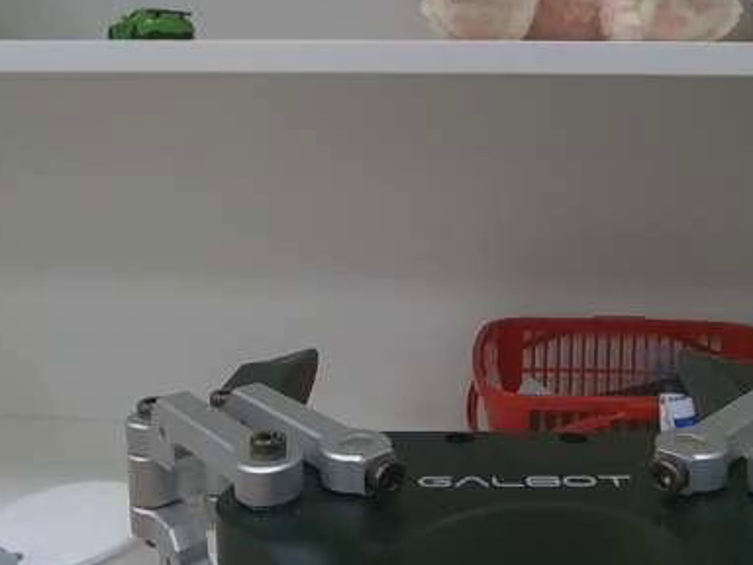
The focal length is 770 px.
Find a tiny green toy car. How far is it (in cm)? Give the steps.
Location: (140, 24)
Endpoints: (118, 23), (193, 25)
Size in the image = sqrt((193 - 118)**2 + (25 - 23)**2) = 75 px
Actual size ~ 5.0 cm
Depth = focal length * actual size / size in the image = 770 * 5.0 / 75 = 51.3 cm
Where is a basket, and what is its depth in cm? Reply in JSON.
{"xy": [567, 358], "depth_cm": 68.9}
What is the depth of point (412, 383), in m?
0.71
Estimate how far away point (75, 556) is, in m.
0.37
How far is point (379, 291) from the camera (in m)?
0.70
